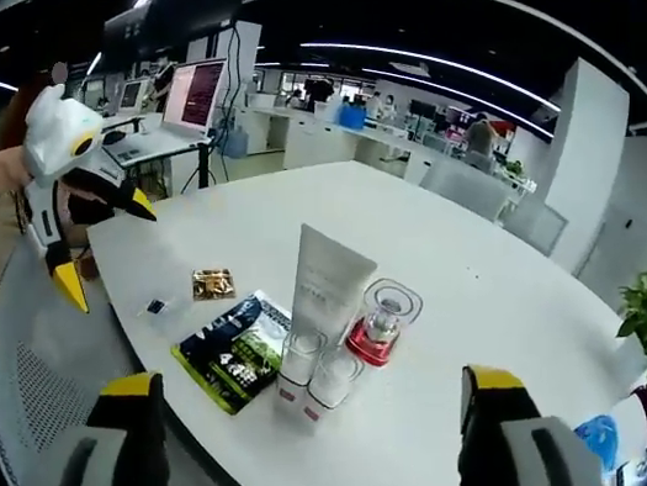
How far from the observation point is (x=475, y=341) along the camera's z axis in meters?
0.360

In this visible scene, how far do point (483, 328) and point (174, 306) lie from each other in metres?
0.510

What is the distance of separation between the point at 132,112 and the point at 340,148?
2132 mm

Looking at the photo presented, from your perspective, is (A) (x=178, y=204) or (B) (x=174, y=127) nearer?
(A) (x=178, y=204)

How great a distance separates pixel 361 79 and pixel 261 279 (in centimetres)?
599.1

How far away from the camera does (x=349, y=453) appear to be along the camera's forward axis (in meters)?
0.195

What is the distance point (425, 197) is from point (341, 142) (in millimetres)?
1976

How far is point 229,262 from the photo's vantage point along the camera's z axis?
421 mm

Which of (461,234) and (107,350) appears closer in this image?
(107,350)

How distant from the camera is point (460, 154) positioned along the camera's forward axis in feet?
11.032

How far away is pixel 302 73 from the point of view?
4.917 m

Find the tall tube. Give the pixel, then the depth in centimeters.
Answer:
[327,286], 17.9 centimeters

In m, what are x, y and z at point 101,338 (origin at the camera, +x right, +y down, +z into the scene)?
(-0.284, 0.118, 0.225)

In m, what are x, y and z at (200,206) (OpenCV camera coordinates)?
(-0.293, -0.090, 0.568)

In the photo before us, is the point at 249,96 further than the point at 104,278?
Yes

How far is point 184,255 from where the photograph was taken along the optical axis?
1.338 ft

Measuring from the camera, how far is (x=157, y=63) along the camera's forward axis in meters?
2.357

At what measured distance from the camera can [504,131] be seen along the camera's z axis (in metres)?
3.931
